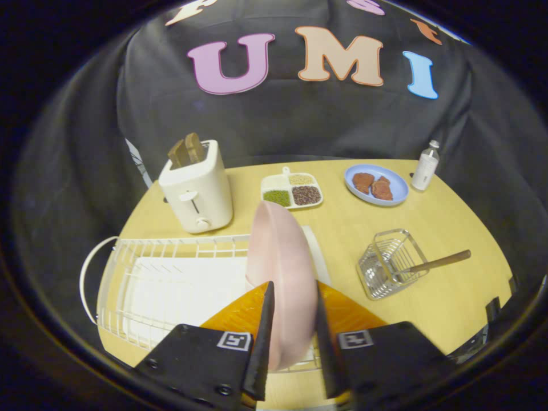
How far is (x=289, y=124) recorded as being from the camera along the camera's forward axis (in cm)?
71.8

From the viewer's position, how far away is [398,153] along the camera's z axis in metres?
0.762

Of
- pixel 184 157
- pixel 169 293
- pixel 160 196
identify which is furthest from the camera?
pixel 160 196

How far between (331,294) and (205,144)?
0.523 m

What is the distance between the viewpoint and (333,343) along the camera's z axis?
5.5 cm

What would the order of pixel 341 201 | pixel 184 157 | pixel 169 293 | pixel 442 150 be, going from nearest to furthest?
1. pixel 169 293
2. pixel 184 157
3. pixel 341 201
4. pixel 442 150

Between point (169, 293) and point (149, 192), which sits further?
point (149, 192)

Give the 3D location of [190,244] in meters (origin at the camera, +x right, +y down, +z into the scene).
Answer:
(-0.200, 0.103, 0.407)

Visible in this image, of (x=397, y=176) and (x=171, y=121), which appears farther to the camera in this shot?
(x=171, y=121)

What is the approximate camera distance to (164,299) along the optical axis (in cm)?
28.8

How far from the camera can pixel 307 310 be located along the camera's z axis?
9.4 centimetres

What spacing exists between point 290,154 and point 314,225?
507 mm

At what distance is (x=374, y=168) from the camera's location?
23.64 inches

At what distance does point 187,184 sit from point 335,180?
45.5 cm

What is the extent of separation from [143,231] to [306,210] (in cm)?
49.1

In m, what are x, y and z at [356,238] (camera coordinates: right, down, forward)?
(0.184, 0.084, 0.385)

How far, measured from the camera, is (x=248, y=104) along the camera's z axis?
0.646 meters

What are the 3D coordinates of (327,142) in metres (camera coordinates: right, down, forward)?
(0.234, -0.329, 0.780)

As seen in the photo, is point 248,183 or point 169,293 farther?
point 248,183

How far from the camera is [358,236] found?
0.389 meters

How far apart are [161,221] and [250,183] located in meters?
0.320

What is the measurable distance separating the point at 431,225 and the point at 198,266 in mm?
602

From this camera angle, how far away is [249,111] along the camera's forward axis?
2.194 ft
